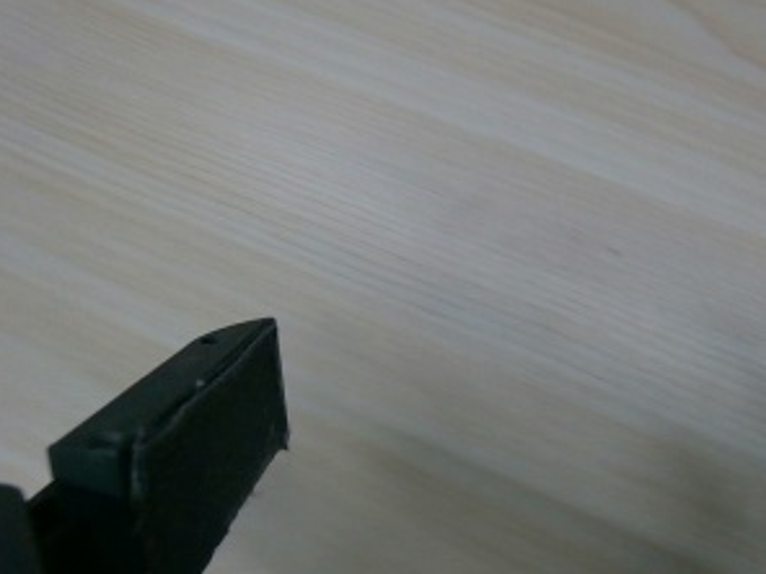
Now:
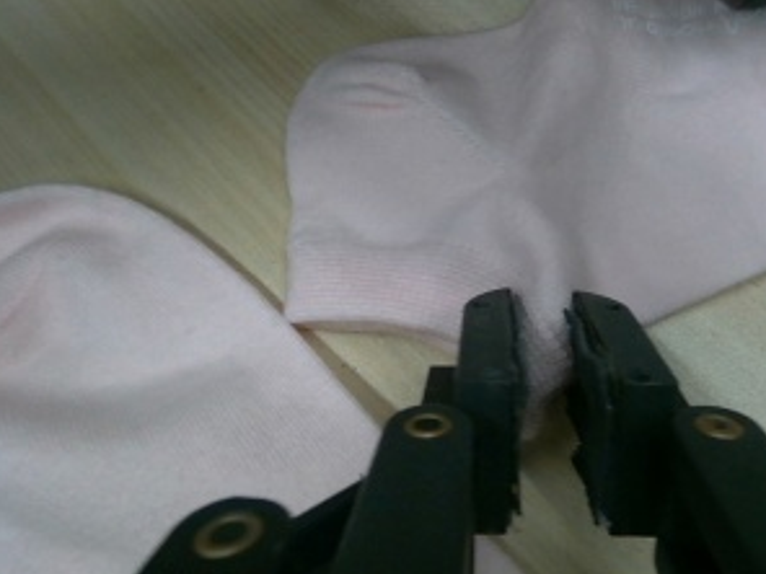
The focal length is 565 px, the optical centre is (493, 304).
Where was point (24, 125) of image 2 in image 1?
out of view
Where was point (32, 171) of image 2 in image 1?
out of view
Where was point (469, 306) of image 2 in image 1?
on the gripper
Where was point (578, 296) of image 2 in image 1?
on the gripper
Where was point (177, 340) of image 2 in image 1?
out of view
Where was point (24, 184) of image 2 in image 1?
out of view
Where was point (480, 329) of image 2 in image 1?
on the gripper
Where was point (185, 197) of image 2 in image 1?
out of view
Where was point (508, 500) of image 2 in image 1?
on the gripper
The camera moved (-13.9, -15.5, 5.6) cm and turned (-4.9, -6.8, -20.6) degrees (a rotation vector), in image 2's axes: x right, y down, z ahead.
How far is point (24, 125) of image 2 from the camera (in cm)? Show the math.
Match in image 1: out of view, so can't triangulate
Depth by eye ≈ 13.1 cm
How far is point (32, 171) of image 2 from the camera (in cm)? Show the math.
Match in image 1: out of view, so can't triangulate
Depth by eye ≈ 12.8 cm
